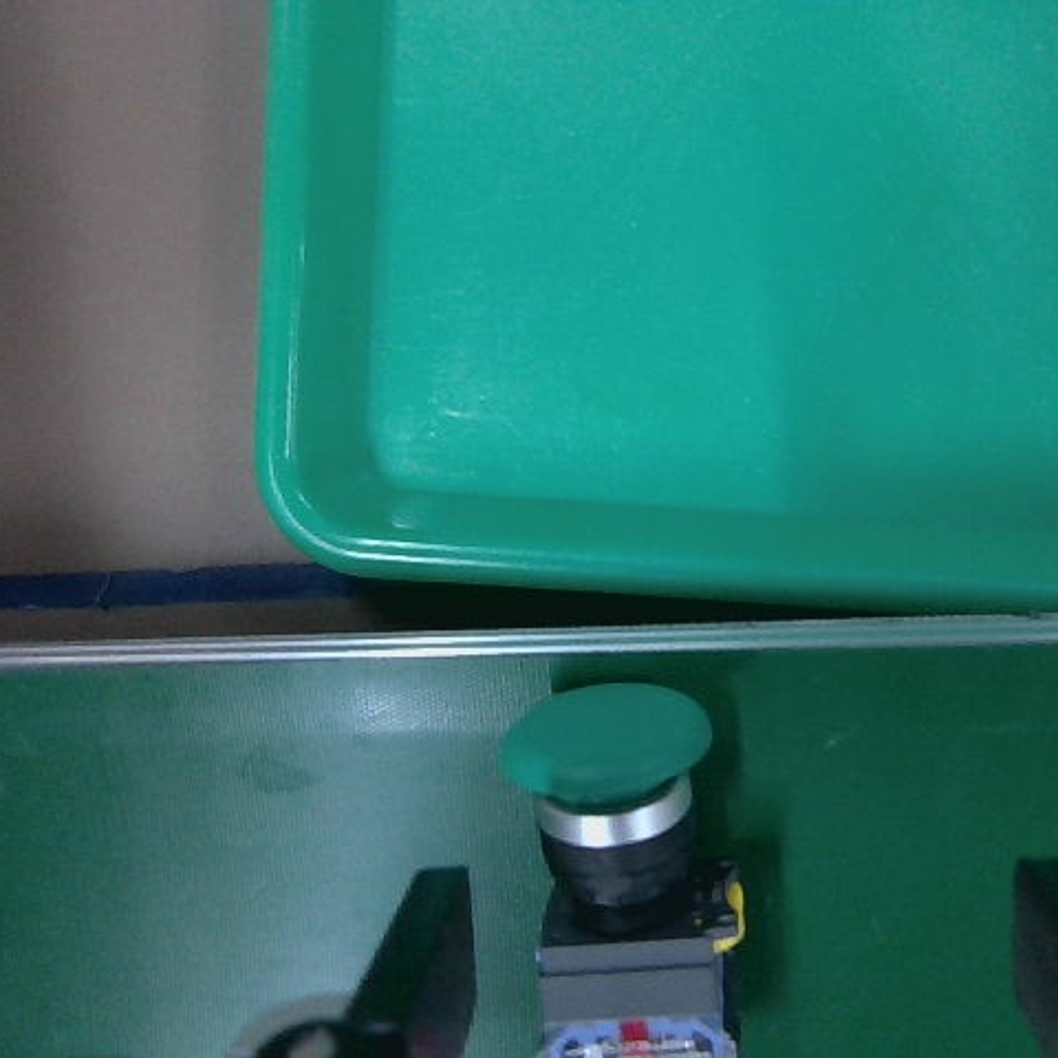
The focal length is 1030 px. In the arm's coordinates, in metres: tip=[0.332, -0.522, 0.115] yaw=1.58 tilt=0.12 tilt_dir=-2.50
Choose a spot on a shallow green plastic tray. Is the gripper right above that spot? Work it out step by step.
Shallow green plastic tray: pixel (909, 303)
Going straight down, the gripper lands at: (737, 810)
Offset right in the picture ≈ 0.045 m
Offset up in the picture ≈ 0.114 m
Picture right, in the arm's axes = (cos(yaw), sin(yaw)) = (cos(1.58), sin(1.58)) = (-0.009, 1.000)
Picture up, in the arm's axes = (-sin(yaw), cos(yaw)) = (-1.000, -0.009)
Move = offset right × picture right + offset up × picture up = 0.045 × (-0.009, 1.000) + 0.114 × (-1.000, -0.009) = (-0.114, 0.044) m
New position = tip + move = (0.332, -0.522) + (-0.114, 0.044) = (0.218, -0.478) m
Distance to move = √((-0.114)² + 0.044²) = 0.122 m
Lined up (within 0.02 m)? 0.122 ≥ 0.02, so no
